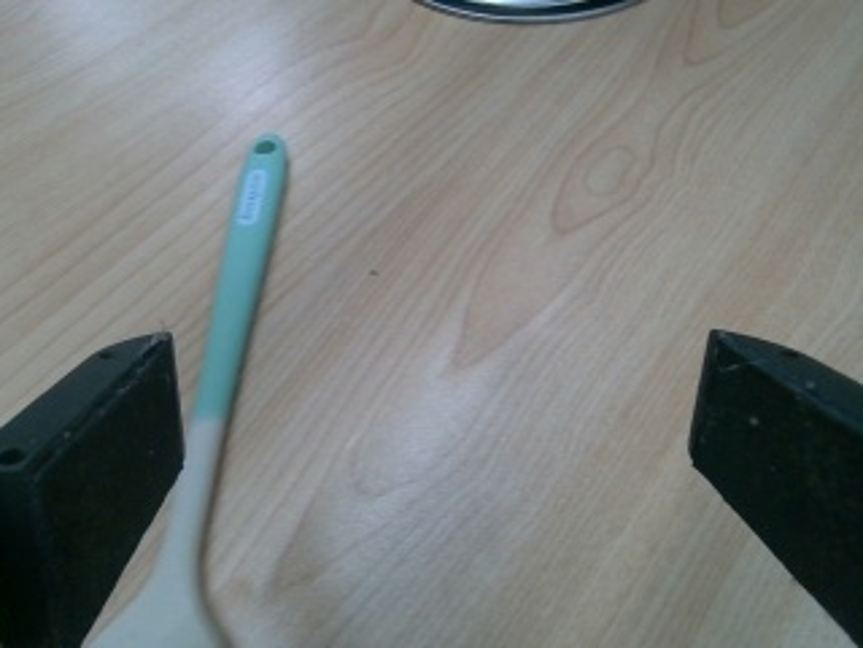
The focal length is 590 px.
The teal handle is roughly 13 millimeters across.
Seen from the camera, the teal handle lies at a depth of 194 millimeters.
